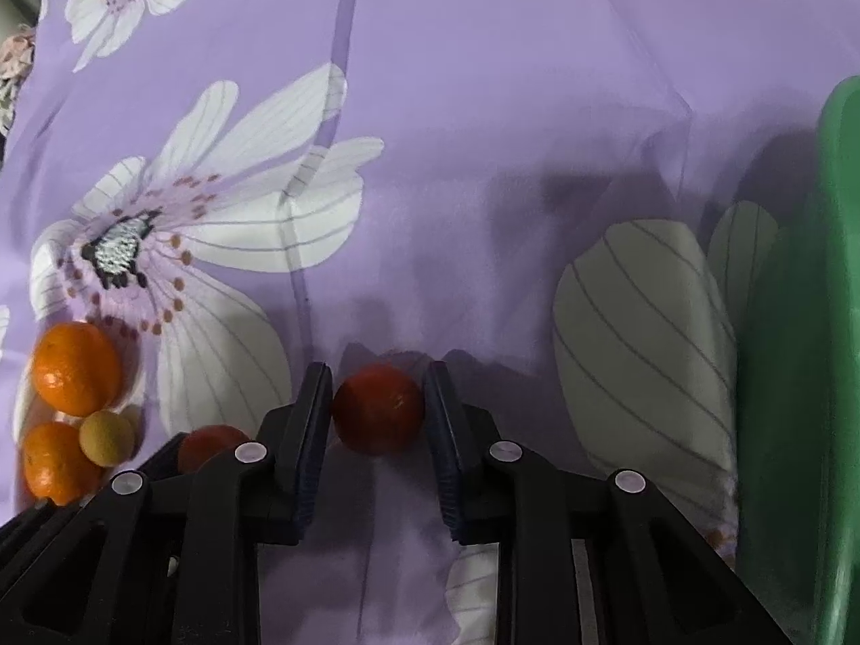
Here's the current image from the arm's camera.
1. Identify the direction, left or right, in which the yellow-green fruit at pixel (108, 439) must move to be horizontally centred in the picture.
1) right
2) left
1) right
2. Compared with the red fruit at pixel (378, 409), is the yellow-green fruit at pixel (108, 439) on the right or the left in the picture?
1) right
2) left
2) left
3. Check this for me: is the red fruit at pixel (378, 409) wider than 0.01 metres?
1) Yes
2) No
1) Yes
